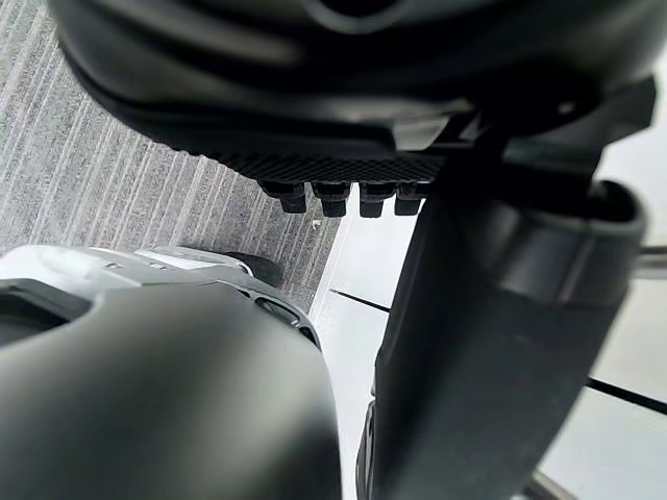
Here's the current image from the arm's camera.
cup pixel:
Not found
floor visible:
Yes
